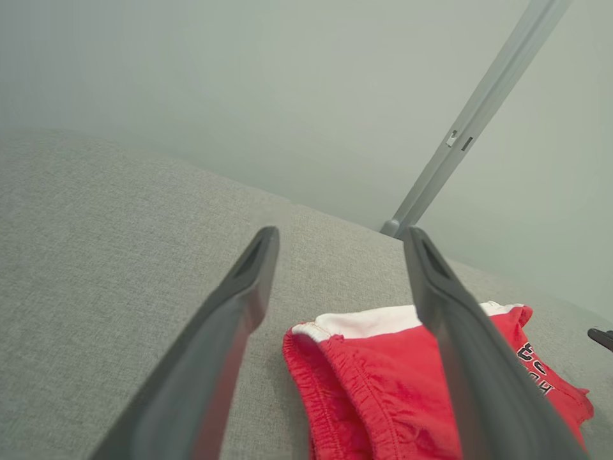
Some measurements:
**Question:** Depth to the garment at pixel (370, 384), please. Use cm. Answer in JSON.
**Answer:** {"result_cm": 20.0}

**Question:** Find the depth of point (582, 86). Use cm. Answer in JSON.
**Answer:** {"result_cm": 58.9}

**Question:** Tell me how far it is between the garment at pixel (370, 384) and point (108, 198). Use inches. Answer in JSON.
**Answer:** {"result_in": 11.6}

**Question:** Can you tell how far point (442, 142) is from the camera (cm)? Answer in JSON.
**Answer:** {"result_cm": 67.2}

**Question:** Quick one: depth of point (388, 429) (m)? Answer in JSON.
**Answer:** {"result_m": 0.183}

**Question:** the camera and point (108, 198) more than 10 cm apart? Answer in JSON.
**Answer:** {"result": true}

